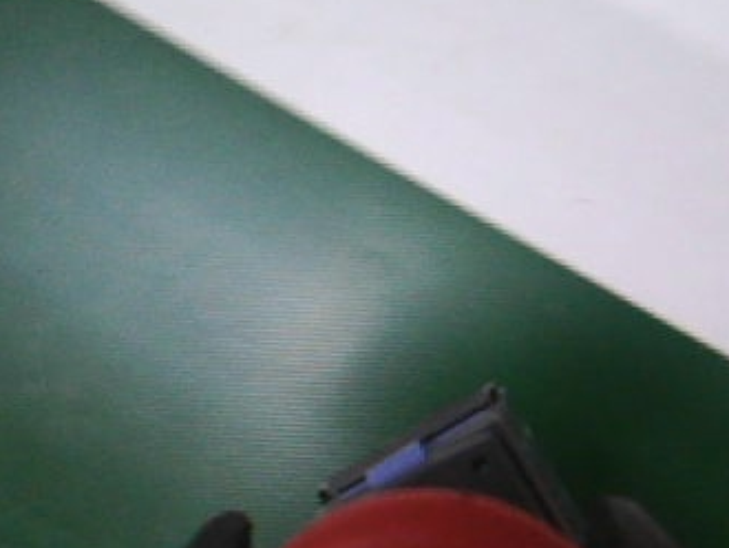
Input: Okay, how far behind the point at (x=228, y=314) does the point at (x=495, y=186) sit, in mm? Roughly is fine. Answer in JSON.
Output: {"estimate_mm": 69}
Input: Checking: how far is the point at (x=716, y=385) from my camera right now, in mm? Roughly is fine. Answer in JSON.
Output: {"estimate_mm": 196}
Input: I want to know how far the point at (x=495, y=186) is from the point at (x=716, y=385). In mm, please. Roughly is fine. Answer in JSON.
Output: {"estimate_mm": 96}
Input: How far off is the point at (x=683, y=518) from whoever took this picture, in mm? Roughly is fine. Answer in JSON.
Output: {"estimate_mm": 195}
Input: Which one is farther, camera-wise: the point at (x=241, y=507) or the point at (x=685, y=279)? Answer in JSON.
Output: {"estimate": "point at (x=685, y=279)"}
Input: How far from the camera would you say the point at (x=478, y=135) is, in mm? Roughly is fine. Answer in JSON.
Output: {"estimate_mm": 278}
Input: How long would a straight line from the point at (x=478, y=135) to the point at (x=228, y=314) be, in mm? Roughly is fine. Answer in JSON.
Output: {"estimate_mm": 99}
